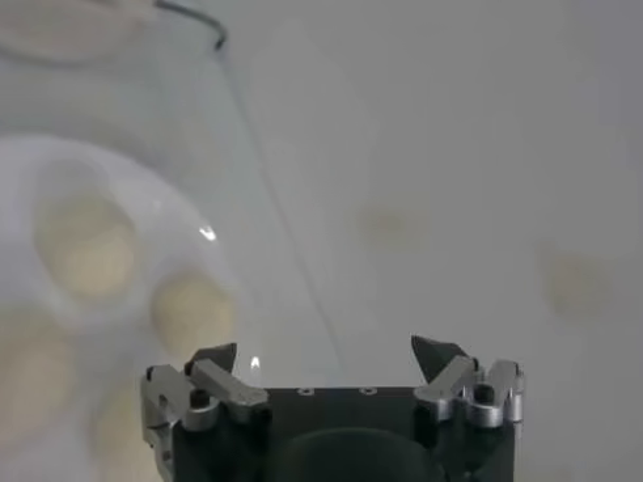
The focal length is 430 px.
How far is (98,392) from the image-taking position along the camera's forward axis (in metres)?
0.31

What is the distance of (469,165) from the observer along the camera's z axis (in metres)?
0.54

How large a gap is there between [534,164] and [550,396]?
0.919 ft

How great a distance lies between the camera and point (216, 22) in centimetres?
66.4

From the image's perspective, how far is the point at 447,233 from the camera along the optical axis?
1.828 ft

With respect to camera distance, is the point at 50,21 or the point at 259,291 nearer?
the point at 50,21

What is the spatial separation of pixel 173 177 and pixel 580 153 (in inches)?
18.40

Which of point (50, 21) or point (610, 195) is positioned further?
point (610, 195)

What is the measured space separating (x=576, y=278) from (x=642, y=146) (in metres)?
0.16

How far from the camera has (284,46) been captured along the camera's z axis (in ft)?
2.06

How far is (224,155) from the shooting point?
621 millimetres

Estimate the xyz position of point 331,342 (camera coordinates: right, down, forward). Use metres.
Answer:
(0.015, 0.148, 0.627)

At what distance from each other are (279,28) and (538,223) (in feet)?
1.45

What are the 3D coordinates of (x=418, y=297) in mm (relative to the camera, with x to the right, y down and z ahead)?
(128, 76, 578)

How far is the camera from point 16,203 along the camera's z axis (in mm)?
309

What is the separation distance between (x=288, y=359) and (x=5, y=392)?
311mm

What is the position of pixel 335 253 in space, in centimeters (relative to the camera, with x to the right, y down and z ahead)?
(2.0, 1.8, 61.8)

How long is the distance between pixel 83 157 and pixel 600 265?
55.5cm

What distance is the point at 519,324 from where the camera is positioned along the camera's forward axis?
1.749ft

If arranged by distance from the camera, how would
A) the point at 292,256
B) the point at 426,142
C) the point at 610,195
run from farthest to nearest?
1. the point at 292,256
2. the point at 426,142
3. the point at 610,195

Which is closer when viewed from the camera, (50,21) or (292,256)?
(50,21)

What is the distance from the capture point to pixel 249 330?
48.3 cm

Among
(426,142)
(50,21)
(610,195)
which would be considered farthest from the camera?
(426,142)
